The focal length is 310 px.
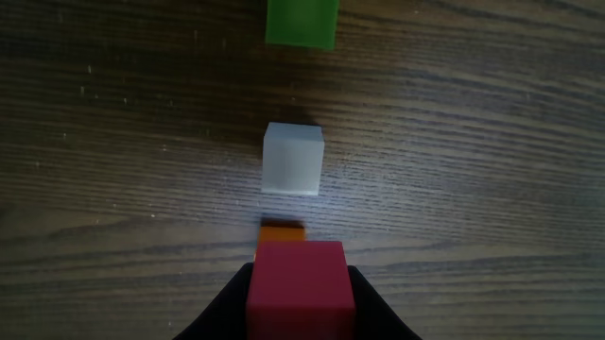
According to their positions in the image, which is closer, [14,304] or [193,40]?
[193,40]

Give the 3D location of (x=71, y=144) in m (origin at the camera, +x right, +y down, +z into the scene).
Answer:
(-0.117, -0.013, 0.159)

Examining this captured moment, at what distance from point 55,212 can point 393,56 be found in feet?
0.662

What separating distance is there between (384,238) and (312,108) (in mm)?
88

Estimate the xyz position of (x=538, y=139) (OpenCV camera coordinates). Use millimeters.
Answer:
(126, -16, 158)

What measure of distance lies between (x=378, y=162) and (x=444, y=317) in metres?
0.124

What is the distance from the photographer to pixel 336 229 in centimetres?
17.8

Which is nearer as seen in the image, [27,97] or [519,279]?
[27,97]

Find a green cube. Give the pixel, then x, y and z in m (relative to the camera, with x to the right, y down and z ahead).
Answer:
(301, 24), at (0.002, -0.054, 0.113)

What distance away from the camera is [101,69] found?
0.145 m

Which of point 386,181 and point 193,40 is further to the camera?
point 386,181

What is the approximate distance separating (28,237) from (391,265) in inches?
8.58

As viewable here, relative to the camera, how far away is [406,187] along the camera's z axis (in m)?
0.168

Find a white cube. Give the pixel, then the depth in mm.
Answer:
(294, 160), 132 mm

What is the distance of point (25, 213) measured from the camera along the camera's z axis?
0.174 m

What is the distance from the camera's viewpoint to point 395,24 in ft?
0.452

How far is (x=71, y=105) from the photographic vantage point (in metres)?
0.151

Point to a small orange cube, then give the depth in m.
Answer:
(282,231), 0.175 m

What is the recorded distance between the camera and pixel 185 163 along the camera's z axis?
6.40 inches

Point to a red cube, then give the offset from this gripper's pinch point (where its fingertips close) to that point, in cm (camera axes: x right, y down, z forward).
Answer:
[301, 275], offset (0.1, -0.8, -1.5)

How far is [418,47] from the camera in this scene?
0.464 ft
